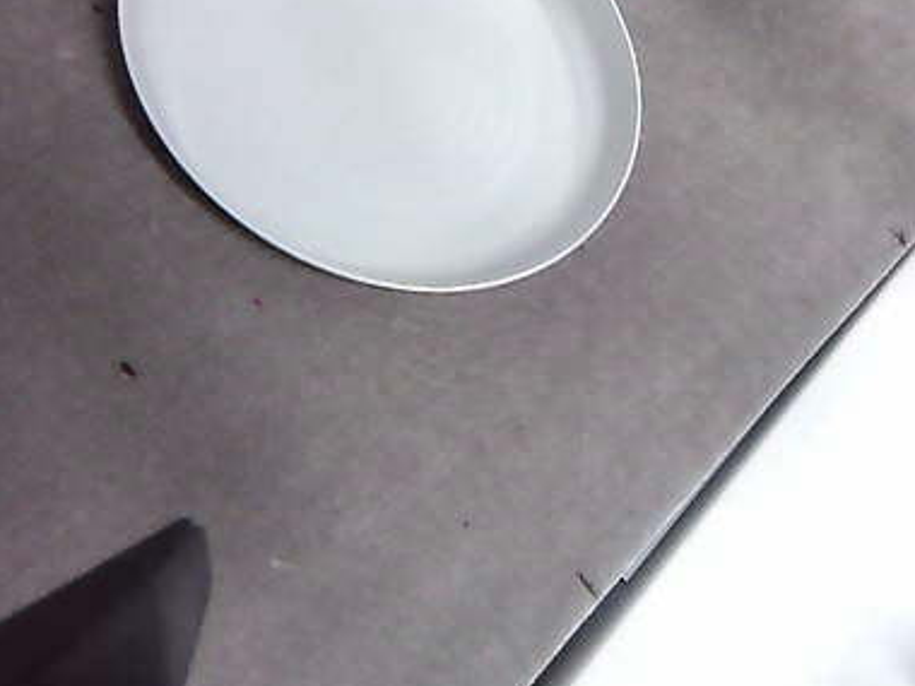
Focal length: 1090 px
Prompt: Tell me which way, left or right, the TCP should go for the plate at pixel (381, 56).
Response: left

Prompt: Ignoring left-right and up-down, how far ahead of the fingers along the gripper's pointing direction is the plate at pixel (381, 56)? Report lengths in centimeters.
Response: 29.5 centimeters

